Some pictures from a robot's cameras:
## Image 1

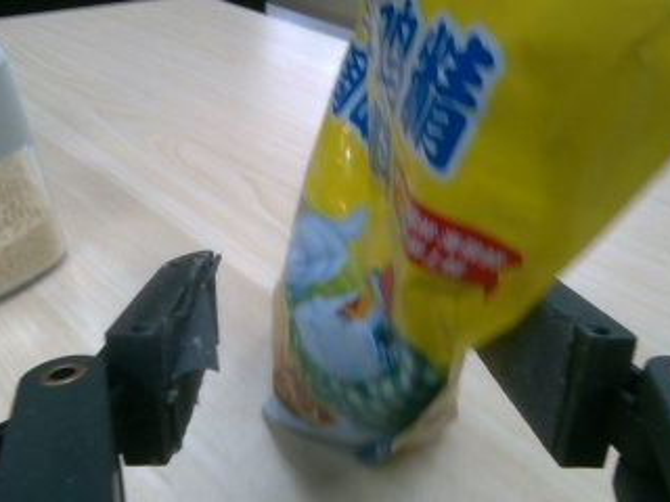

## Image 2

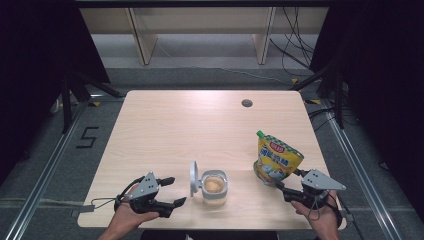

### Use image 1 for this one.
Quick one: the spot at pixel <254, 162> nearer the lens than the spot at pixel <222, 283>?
no

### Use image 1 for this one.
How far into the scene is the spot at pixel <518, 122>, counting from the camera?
0.073 m

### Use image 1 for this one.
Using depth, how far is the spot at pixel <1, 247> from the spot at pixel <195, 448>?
0.125 m

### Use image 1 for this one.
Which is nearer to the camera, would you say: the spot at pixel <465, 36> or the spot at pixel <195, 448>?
the spot at pixel <465, 36>

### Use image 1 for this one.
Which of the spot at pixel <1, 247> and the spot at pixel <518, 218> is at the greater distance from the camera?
the spot at pixel <1, 247>

